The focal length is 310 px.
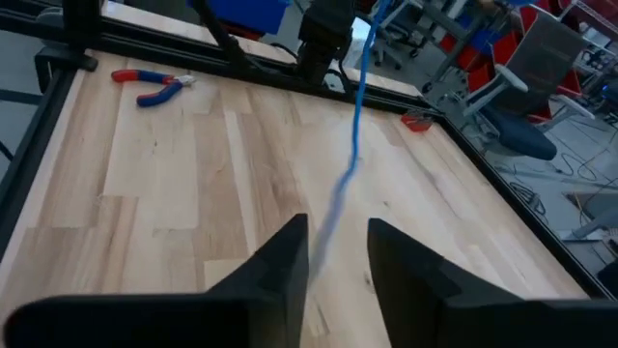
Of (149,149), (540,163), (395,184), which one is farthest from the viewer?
(540,163)

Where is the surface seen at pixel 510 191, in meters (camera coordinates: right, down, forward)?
(0.394, 0.032, 0.611)

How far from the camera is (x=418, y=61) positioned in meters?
4.056

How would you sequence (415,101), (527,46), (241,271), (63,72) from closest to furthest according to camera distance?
(241,271) → (63,72) → (415,101) → (527,46)

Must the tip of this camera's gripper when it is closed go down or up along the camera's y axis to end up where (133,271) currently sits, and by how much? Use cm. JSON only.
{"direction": "down", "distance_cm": 6.0}

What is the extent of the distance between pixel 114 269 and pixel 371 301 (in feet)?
0.791

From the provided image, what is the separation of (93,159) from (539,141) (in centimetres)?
229.2

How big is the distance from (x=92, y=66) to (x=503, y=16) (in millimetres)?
3485

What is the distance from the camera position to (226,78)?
52.3 cm

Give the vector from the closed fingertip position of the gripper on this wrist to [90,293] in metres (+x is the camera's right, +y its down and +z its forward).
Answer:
(-0.176, 0.070, 0.123)

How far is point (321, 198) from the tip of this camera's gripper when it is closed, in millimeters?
297

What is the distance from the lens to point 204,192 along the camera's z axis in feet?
1.114

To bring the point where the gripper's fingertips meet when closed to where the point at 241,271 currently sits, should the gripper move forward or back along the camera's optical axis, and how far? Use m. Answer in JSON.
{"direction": "back", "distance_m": 0.043}

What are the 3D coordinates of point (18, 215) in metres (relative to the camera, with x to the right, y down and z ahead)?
(-0.237, 0.032, 0.251)

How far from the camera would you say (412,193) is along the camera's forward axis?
0.499 metres

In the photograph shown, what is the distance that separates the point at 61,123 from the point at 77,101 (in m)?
0.043

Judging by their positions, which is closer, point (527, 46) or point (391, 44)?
point (527, 46)

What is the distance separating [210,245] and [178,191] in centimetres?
7.2

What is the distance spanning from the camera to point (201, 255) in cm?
28.7

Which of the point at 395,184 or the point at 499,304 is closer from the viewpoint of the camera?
the point at 499,304

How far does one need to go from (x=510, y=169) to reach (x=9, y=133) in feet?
10.951

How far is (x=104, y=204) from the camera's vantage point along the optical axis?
11.27 inches

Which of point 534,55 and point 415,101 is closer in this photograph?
point 415,101

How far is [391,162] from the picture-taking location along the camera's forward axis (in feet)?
1.772

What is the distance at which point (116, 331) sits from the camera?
0.116 ft

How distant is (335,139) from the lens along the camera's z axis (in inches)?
20.56

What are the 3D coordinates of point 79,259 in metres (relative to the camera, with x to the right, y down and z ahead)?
(-0.183, 0.066, 0.246)
